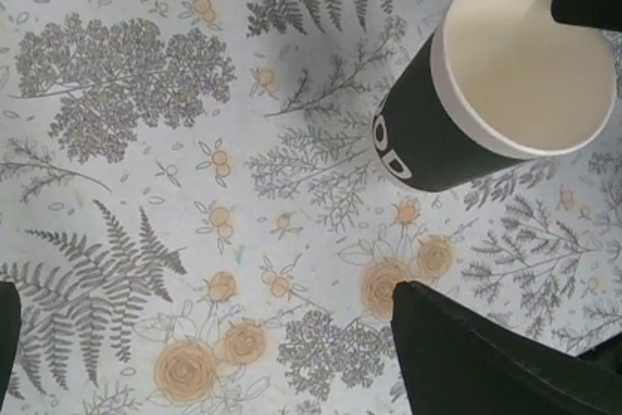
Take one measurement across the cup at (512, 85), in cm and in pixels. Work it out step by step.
True size: about 9.7 cm
Edge pixels: (441, 190), (556, 23)
Apparent size = sqrt((556 - 441)^2 + (190 - 23)^2) = 203 px
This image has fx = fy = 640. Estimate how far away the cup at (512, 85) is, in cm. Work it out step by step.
Depth = focal length * true size / apparent size = 640 * 9.7 / 203 = 30.6 cm
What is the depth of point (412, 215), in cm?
44.1
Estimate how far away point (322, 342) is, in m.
0.425
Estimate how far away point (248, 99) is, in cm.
41.1
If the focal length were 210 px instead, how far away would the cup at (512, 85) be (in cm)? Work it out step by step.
Depth = focal length * true size / apparent size = 210 * 9.7 / 203 = 10.0 cm
